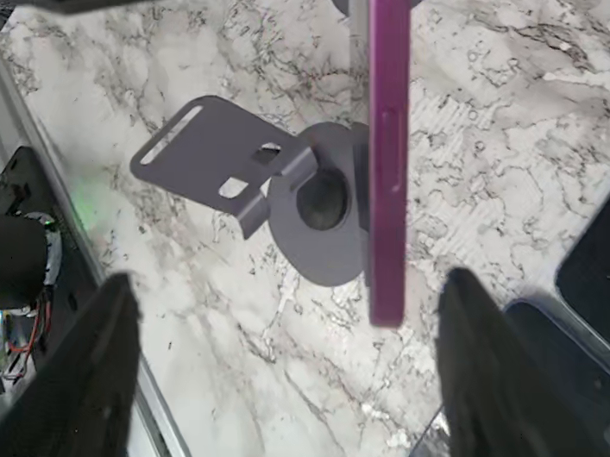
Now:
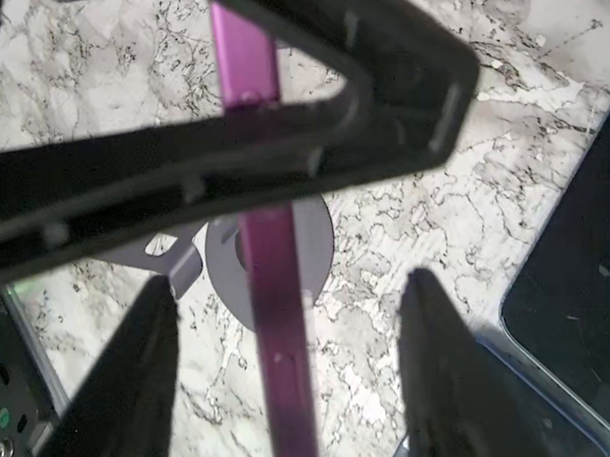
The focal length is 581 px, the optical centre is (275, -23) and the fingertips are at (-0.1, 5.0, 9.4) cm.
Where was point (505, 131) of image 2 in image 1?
[569, 110]
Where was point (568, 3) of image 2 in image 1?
out of view
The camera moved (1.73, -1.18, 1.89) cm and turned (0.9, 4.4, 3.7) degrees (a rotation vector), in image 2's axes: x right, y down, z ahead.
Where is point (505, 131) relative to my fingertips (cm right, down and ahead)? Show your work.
Same point in image 1: (569, 110)
Lens distortion: small
With the camera's turn undone = (569, 110) rotated by (-0.9, -4.4, -3.7) degrees = (524, 98)
Disparity in y = 98 - 131 = -33 px
Pixels from centre = 98 - (-23) = 121 px
Depth = (focal length * move down - pixels from centre * move ahead) / disparity = (581 * (-1.18) - 121 * 1.89) / (-33) = (-685.58 - 228.69) / (-33) = -914.27 / (-33) = 27.7 cm
Right of the camera: about 11.0 cm
Down from the camera: about 6.9 cm
Offset = (right, down, depth) - fingertips = (11.0, 6.9, 27.7) - (-0.1, 5.0, 9.4) = (11.1, 1.9, 18.3) cm
Between the fingers? no
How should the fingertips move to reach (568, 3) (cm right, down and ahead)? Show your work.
Same point in image 1: out of view, so can't triangulate
Estimated depth: about 28.5 cm
Right of the camera = (x - centre x) * depth / focal length = (568 - 275) * 28.5 / 581 = 14.4 cm
Down from the camera = (y - centre y) * depth / focal length = (3 - (-23)) * 28.5 / 581 = 1.3 cm
Offset = (right, down, depth) - fingertips = (14.4, 1.3, 28.5) - (-0.1, 5.0, 9.4) = (14.5, -3.7, 19.1) cm
Between the fingers? no
